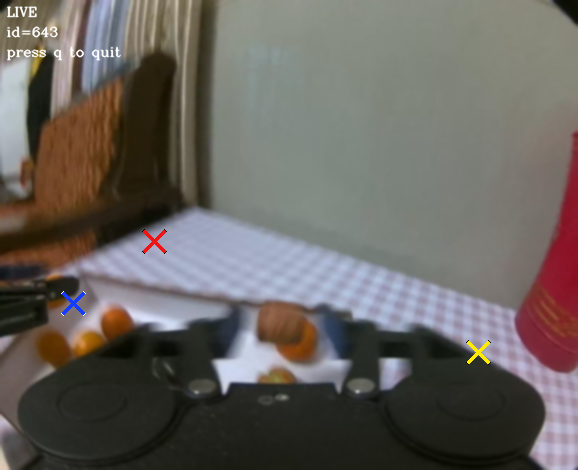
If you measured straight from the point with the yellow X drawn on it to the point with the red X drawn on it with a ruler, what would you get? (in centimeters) That's roughly 53.9 centimetres.
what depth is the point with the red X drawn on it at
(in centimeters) Depth: 45.8 centimetres.
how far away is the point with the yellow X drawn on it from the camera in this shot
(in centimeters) Roughly 24.1 centimetres.
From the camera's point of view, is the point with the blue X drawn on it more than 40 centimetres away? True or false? False
